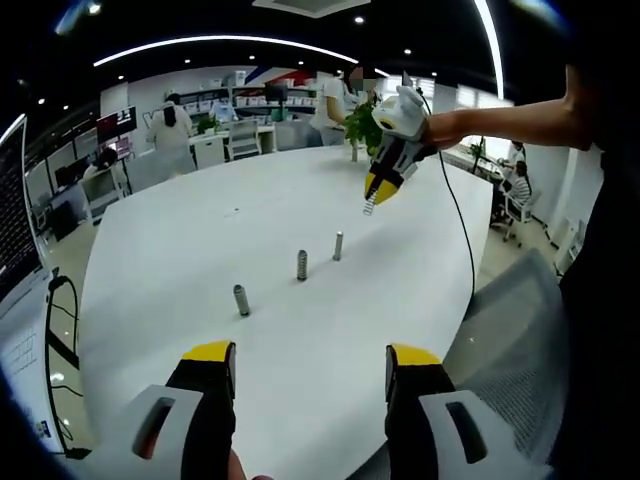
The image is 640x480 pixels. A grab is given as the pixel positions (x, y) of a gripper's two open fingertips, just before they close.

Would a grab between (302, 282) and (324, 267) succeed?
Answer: No

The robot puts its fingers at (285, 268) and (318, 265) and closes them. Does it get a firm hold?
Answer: Yes

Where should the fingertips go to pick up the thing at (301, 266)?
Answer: [[291, 274], [312, 260]]

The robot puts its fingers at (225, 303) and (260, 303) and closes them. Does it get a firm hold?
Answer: Yes

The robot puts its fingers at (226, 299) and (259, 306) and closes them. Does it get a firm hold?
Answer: Yes

